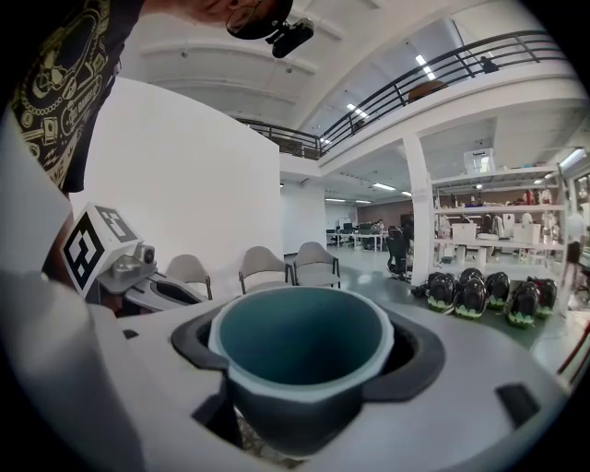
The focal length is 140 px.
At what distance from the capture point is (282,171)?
127.65 inches

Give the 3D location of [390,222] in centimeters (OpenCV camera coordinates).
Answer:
(397.6, -46.1, 544.3)

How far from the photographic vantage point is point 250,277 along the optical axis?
1.419 metres

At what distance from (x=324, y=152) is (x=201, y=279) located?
4.217 metres

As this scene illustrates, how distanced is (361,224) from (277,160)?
203.94 inches

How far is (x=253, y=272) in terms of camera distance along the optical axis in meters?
1.366

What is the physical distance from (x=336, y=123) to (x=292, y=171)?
5.765 feet

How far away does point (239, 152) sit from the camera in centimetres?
134.5

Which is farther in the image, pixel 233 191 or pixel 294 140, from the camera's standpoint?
pixel 294 140

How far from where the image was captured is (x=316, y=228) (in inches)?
198.26

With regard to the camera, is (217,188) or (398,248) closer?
(217,188)

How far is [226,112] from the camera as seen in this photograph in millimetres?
4547

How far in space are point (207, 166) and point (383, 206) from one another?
21.271 feet

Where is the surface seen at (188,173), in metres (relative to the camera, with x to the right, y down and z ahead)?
(-1.083, -0.584, 1.097)

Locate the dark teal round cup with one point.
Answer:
(300, 355)

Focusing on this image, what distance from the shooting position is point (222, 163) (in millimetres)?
1265

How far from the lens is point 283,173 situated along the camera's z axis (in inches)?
133.70

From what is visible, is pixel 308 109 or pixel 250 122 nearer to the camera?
pixel 250 122
